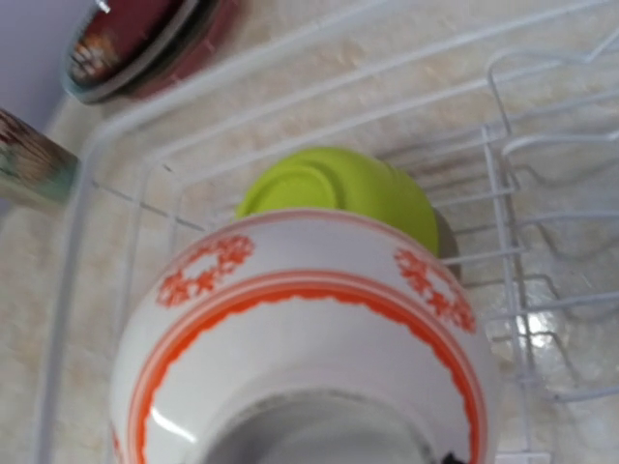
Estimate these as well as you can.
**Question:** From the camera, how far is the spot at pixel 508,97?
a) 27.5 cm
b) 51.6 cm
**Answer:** a)

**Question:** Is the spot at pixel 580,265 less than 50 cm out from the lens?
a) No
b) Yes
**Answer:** b)

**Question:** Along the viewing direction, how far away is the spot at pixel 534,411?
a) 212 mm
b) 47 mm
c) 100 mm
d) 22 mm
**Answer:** a)

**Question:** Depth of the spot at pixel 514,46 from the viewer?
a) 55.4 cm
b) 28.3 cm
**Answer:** b)

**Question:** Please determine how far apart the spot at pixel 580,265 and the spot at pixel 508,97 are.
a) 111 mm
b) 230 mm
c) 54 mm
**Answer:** a)

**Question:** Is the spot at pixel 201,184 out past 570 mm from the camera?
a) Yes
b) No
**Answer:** b)

